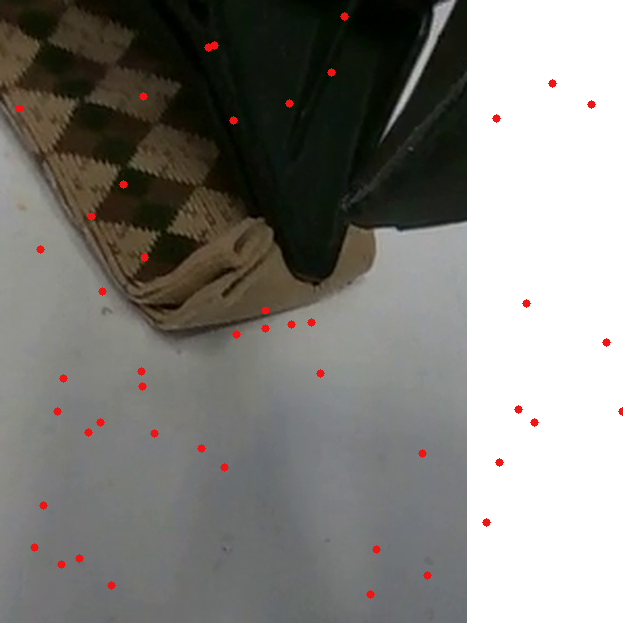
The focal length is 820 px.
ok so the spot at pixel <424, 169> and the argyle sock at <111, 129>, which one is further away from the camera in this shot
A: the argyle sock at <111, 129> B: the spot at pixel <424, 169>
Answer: A
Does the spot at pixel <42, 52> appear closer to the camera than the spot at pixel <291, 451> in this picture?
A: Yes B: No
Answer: B
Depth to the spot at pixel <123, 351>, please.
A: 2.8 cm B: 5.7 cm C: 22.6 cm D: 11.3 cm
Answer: C
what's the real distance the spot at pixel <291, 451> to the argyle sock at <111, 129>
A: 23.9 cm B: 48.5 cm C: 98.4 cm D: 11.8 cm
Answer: D
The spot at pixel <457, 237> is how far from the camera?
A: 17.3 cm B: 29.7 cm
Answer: B
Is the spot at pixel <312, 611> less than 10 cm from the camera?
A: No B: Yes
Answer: A
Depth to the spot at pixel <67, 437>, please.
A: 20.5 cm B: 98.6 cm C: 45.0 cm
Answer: A
